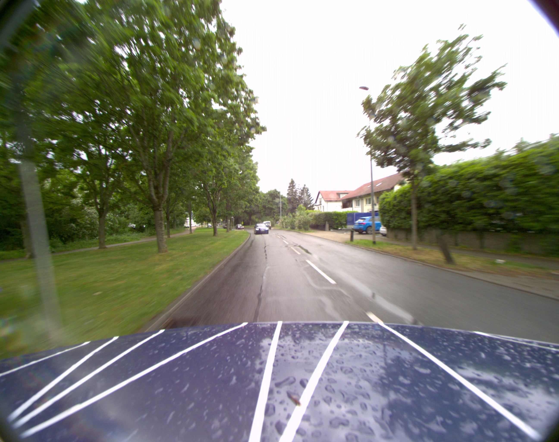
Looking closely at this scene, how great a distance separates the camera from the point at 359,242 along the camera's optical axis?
12.2 meters

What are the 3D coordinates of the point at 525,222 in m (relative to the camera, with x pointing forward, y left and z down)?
(6.31, -7.86, -0.03)

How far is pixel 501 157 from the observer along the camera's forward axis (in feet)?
24.1

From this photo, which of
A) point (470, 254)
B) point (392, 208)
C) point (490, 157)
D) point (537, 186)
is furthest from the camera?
point (392, 208)

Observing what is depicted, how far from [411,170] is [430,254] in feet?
10.7

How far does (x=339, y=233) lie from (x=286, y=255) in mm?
13703

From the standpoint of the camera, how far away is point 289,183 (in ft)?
228

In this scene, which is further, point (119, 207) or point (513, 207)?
point (119, 207)

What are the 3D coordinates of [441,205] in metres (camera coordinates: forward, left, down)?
(9.12, -7.49, -0.82)

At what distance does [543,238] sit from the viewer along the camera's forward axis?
608cm

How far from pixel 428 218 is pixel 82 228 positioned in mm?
31121

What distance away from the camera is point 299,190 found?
227 ft

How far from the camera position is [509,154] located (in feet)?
24.7

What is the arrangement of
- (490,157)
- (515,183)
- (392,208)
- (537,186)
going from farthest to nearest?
1. (392,208)
2. (490,157)
3. (515,183)
4. (537,186)

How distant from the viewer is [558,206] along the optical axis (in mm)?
5488

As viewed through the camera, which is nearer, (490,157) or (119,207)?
(490,157)

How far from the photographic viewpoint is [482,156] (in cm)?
917

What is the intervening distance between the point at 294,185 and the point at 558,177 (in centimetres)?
6453

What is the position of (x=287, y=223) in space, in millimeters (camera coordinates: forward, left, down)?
(36197, -1333, 146)

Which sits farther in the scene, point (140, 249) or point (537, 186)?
point (140, 249)

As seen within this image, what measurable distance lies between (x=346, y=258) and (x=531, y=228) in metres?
5.63

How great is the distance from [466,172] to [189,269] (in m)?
11.7

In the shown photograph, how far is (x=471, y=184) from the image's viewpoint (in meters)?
7.69
